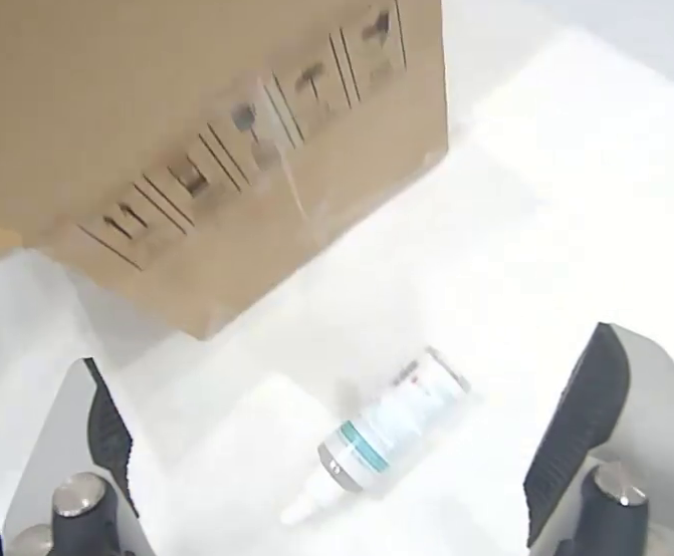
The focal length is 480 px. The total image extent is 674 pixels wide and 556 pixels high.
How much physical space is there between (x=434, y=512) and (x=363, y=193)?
21.2 centimetres

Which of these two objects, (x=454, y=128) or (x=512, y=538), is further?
(x=454, y=128)

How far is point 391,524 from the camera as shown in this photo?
283mm

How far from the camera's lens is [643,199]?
0.320m

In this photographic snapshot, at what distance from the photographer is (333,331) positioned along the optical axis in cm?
34.1

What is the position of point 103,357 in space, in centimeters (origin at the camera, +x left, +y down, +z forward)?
(18.1, 6.3, 38.2)

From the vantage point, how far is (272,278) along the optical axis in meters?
0.354

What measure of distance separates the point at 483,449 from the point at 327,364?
0.115 meters

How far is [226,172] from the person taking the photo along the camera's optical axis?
0.835 feet

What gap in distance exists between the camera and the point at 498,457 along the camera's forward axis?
0.285m

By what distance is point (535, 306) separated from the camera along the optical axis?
31.4 centimetres

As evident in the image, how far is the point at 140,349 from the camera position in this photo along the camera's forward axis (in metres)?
0.376

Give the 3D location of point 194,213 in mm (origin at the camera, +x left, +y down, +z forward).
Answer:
(75, -33, 262)

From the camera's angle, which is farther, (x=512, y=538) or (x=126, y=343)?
(x=126, y=343)

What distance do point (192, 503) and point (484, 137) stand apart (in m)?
0.335

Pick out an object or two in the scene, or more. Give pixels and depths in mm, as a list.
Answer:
- bottle [387,435]: 277 mm

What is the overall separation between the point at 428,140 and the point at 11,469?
39.0cm
